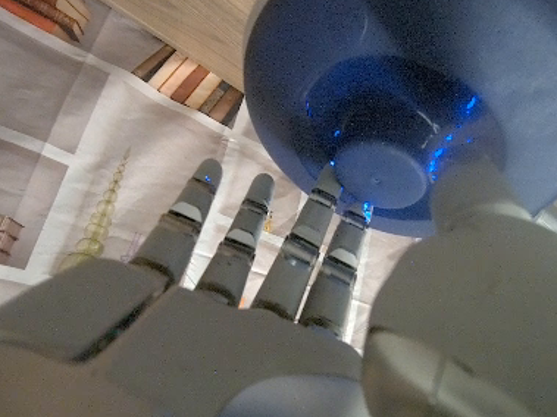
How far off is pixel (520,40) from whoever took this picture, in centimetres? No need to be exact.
9 cm
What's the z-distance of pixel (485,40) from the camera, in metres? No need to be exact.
0.10 m
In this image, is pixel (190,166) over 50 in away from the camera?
No
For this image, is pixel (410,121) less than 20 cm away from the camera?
Yes
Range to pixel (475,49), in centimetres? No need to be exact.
10 cm
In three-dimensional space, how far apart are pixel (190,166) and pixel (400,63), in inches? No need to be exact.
20 in
